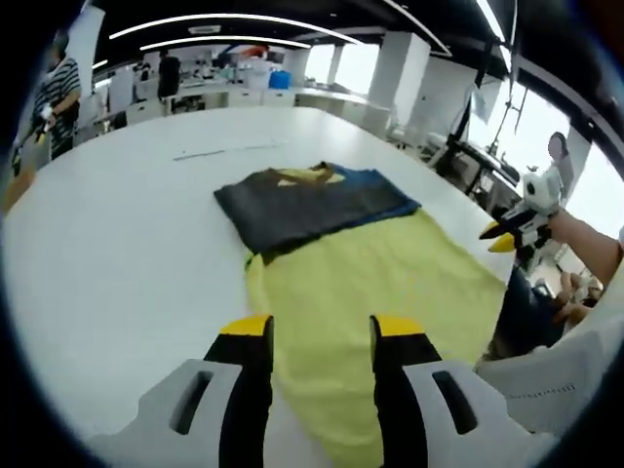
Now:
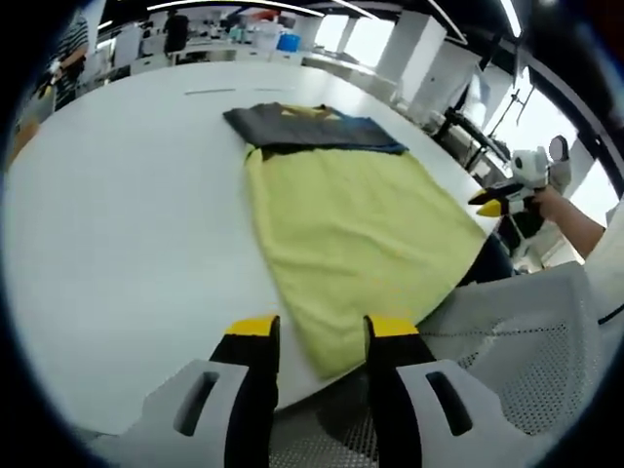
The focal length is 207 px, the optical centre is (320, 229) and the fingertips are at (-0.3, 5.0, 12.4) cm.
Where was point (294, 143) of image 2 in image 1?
[299, 237]
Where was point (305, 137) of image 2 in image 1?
[310, 224]
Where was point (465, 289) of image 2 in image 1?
[488, 365]
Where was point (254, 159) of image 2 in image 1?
[255, 269]
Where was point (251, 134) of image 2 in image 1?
[248, 232]
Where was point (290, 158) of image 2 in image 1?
[295, 256]
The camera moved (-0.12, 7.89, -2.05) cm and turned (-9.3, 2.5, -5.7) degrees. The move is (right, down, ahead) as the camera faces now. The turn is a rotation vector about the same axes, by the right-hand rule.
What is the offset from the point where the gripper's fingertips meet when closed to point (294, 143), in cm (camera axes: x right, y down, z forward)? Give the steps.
Same point in image 1: (299, 237)
Lens distortion: too large to triangulate
Estimated depth ~ 25.8 cm
Right of the camera ~ -3.4 cm
Down from the camera ~ -11.4 cm
From the fingertips = (right, down, depth) - fingertips = (-3.4, -11.4, 25.8) - (-0.3, 5.0, 12.4) = (-3.1, -16.4, 13.4) cm
Between the fingers? no
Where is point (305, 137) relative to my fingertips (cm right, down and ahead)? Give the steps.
Same point in image 1: (310, 224)
Lens distortion: too large to triangulate
Estimated depth ~ 28.1 cm
Right of the camera ~ -2.1 cm
Down from the camera ~ -13.4 cm
From the fingertips = (right, down, depth) - fingertips = (-2.1, -13.4, 28.1) - (-0.3, 5.0, 12.4) = (-1.8, -18.4, 15.7) cm
Between the fingers? no
